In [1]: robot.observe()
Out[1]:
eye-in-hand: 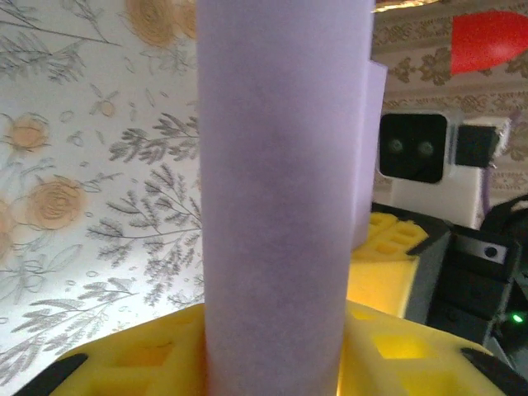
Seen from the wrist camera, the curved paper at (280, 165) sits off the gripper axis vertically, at 5 centimeters up.
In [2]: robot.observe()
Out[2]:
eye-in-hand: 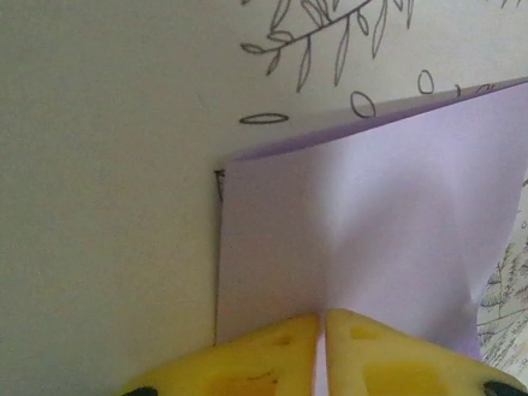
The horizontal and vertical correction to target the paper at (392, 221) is 1 centimeter to the right and 2 centimeters up.
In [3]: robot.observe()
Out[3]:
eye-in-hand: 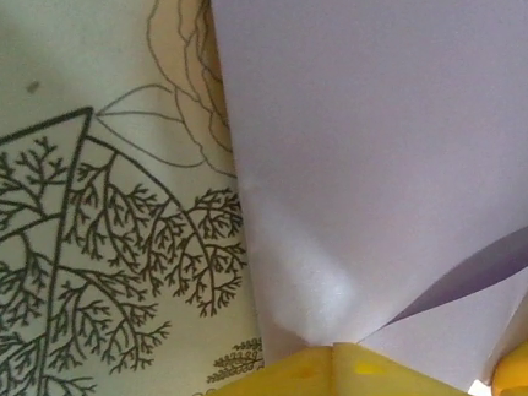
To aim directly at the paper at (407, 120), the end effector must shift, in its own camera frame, up.
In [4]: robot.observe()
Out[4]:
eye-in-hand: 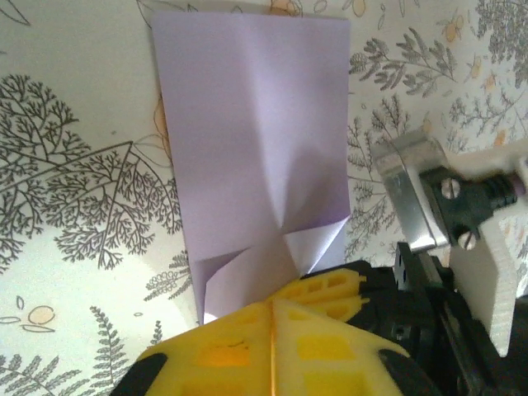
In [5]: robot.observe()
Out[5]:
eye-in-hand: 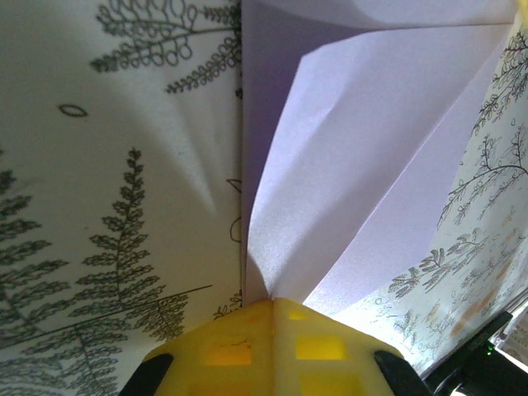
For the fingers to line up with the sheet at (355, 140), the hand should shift 2 centimeters to the right.
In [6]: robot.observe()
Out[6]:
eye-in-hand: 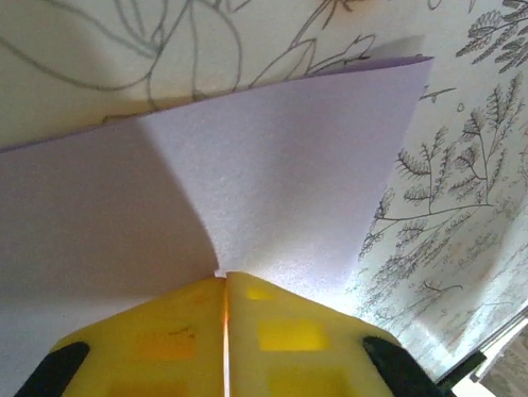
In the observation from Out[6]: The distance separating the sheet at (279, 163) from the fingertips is 3 centimeters.
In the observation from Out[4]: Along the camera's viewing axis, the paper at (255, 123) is 14 centimeters out.
